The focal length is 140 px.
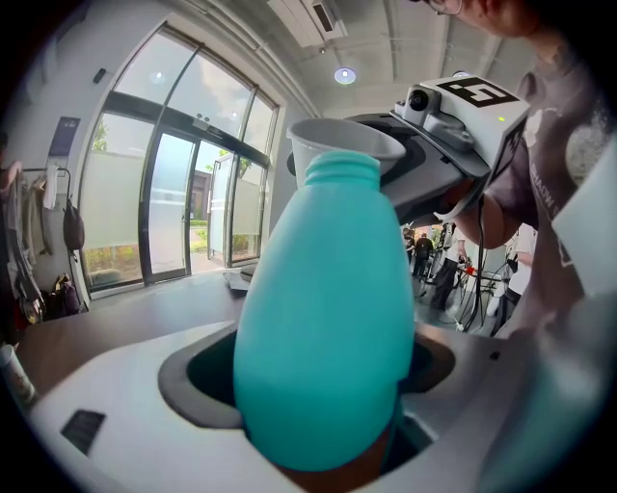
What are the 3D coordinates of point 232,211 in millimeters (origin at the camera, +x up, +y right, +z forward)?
(700, -1489, 2553)

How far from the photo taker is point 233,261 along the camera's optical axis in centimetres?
288.3

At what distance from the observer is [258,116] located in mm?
2575

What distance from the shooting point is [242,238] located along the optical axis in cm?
305.1

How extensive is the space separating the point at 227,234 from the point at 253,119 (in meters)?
2.617

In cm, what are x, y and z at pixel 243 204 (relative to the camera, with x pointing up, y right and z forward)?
(92.8, -143.8, 288.8)

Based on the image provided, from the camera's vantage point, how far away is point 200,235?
95.24 inches

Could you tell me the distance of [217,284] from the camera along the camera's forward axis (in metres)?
0.550

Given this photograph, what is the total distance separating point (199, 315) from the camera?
0.340 m

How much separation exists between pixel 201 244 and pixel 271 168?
228.5 cm

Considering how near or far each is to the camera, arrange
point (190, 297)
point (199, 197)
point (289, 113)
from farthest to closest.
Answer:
point (289, 113) > point (199, 197) > point (190, 297)

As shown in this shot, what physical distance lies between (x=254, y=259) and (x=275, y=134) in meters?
3.167

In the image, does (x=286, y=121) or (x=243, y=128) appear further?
(x=286, y=121)

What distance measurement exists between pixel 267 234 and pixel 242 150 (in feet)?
6.322

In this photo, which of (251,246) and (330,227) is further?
(251,246)

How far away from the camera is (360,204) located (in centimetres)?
6.8

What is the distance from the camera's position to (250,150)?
262.3cm

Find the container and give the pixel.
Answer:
(323, 317)
